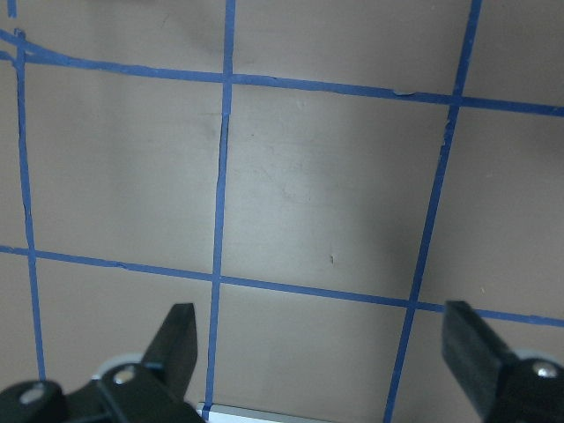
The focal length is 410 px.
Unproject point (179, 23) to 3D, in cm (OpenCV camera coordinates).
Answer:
(-11.4, -19.4, 42.7)

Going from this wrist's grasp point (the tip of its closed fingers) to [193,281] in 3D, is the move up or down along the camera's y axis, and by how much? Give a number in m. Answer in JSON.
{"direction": "down", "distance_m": 0.050}

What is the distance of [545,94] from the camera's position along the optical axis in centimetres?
41.6

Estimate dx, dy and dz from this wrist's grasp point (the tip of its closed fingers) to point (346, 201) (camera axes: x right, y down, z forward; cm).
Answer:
(5.3, -4.8, 30.6)

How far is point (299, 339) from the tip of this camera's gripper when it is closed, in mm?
382

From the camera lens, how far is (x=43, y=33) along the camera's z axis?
441 millimetres

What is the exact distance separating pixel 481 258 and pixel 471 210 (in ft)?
0.196

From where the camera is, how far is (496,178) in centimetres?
44.3

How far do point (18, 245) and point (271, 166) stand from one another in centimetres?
34.0

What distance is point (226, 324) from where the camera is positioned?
0.523 meters

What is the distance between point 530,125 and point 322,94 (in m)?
0.218

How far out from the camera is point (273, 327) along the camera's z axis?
51.8 centimetres

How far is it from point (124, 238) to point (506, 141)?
44.6 centimetres

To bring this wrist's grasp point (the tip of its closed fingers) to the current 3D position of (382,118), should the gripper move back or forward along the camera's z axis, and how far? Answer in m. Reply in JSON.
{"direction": "forward", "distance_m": 0.277}

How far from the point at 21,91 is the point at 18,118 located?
32 millimetres

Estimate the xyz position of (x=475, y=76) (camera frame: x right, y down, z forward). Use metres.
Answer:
(0.189, -0.136, 0.417)

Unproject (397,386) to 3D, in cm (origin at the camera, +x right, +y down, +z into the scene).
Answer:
(13.9, 22.6, 52.7)

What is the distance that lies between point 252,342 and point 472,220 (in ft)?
0.998

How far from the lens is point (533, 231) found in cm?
45.6

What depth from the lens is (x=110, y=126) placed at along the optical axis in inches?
18.26

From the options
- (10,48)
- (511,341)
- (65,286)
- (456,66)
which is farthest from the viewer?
(65,286)

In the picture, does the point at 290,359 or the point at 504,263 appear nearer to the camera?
the point at 504,263

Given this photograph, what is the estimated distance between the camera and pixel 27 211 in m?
0.502

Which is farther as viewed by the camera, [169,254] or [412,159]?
[169,254]

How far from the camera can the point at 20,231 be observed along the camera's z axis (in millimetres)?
511

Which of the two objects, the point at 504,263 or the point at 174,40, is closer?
the point at 174,40

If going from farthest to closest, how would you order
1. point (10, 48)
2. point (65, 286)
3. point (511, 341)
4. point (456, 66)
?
1. point (65, 286)
2. point (511, 341)
3. point (10, 48)
4. point (456, 66)
